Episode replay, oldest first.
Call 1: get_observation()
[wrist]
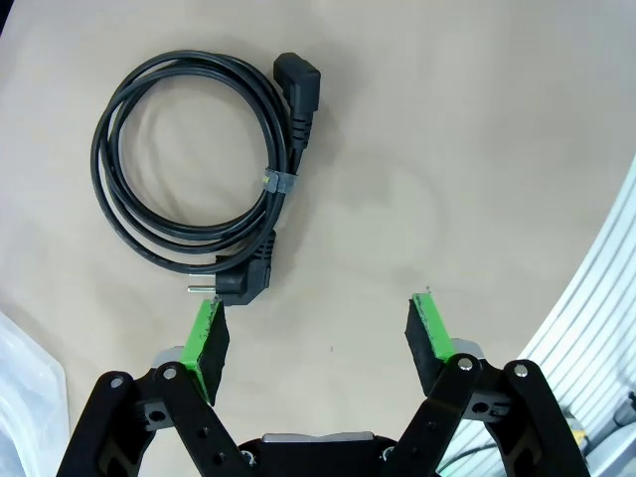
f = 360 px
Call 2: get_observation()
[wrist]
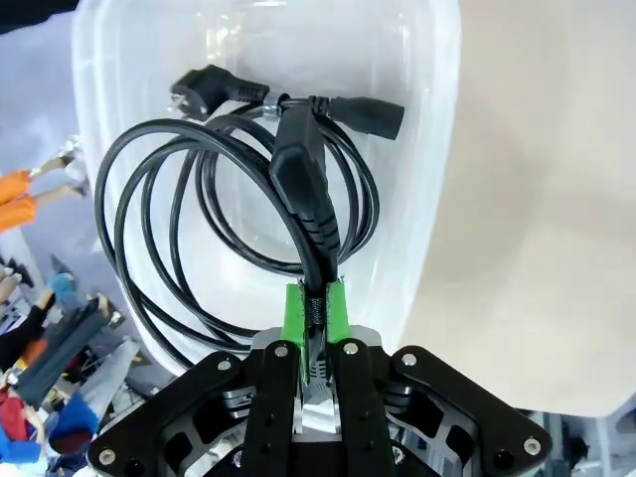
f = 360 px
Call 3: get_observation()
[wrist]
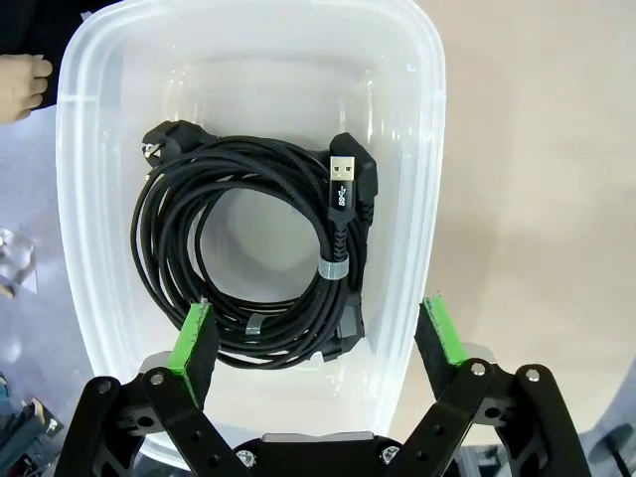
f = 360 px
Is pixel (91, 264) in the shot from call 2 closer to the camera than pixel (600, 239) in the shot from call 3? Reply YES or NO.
NO
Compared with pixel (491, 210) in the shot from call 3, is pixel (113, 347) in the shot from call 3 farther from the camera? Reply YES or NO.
NO
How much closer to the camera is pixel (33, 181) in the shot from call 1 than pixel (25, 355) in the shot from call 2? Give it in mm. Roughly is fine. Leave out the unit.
1839
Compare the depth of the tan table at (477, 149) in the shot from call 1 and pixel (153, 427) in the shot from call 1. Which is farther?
tan table at (477, 149) in the shot from call 1
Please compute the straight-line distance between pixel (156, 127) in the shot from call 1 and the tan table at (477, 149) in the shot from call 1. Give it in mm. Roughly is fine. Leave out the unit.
227
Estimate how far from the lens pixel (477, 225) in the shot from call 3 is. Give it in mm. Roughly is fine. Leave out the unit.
278
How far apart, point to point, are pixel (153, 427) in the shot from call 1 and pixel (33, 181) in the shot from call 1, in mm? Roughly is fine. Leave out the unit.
300
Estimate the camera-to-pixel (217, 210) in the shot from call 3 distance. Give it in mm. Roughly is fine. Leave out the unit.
279
